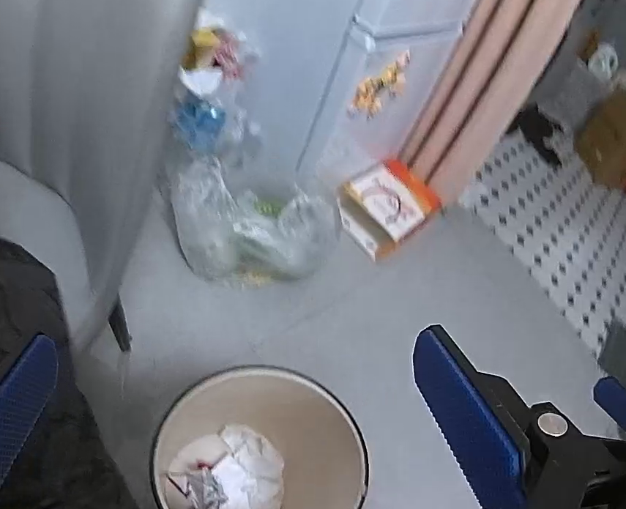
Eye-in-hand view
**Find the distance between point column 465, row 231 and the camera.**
~1.45 m

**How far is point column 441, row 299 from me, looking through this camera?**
~1.25 m

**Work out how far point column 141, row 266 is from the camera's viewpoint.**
~0.99 m

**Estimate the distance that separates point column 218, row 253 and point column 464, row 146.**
~0.76 m

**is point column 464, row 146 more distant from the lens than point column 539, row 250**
no

